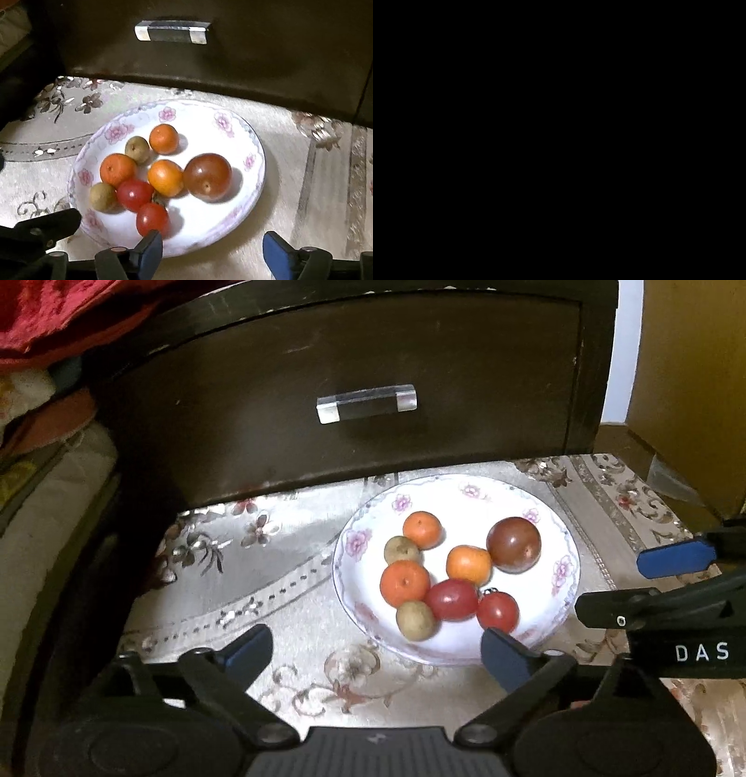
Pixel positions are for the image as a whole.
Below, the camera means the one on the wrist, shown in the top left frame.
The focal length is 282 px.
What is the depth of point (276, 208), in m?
0.244
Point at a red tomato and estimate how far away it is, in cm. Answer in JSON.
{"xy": [153, 219], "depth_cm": 21.1}
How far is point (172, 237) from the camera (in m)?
0.223
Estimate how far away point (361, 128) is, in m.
0.293
